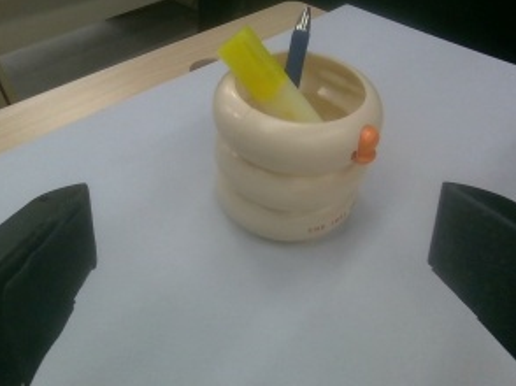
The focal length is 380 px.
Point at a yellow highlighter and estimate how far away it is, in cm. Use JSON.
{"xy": [257, 69], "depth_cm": 21.8}
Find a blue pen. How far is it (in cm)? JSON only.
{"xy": [301, 35], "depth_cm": 24.2}
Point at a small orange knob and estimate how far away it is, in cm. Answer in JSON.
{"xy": [362, 157], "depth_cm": 20.8}
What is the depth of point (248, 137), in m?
0.208
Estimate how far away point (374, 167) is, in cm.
31.9
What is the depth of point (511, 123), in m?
0.361
